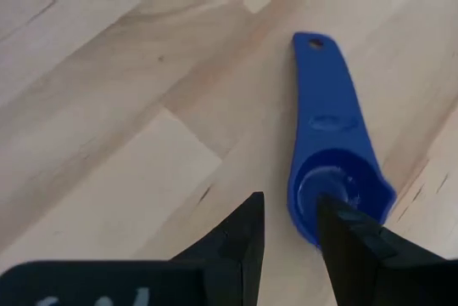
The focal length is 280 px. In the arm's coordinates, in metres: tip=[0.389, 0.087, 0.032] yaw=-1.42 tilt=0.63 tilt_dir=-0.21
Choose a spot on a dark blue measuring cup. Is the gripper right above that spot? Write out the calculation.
Dark blue measuring cup: at (334, 168)
Going straight down, the gripper lands at: (280, 203)
Gap right in the image ≈ 0.032 m
Gap up in the image ≈ 0.019 m
Image right, in the arm's axes = (cos(yaw), sin(yaw)) = (cos(-1.42), sin(-1.42)) = (0.150, -0.989)
Image up, in the arm's axes = (-sin(yaw), cos(yaw)) = (0.989, 0.150)
Move = gap right * image right + gap up * image up = 0.032 * (0.150, -0.989) + 0.019 * (0.989, 0.150) = (0.024, -0.029) m
New position = tip + move = (0.389, 0.087) + (0.024, -0.029) = (0.413, 0.058) m
Distance to move = sqrt(0.024^2 + (-0.029)^2) = 0.038 m
Lined up (within 0.02 m)? 0.038 >= 0.02, so no
